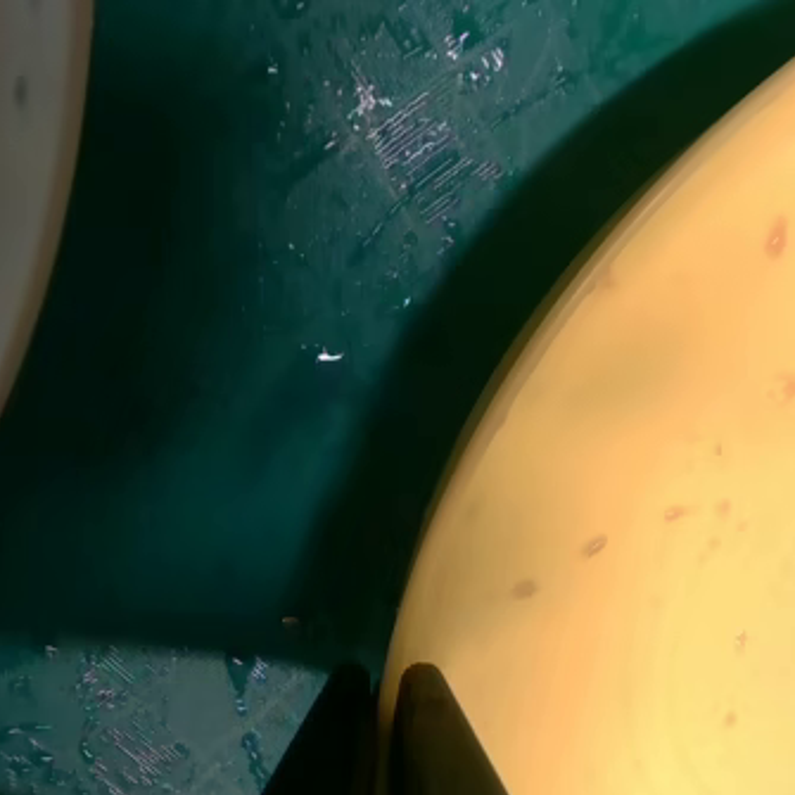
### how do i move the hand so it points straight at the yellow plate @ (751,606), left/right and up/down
5.3 centimeters to the right and 0.2 centimeters up to line up with the yellow plate @ (751,606).

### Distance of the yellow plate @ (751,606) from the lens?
Maybe 10.9 centimeters.

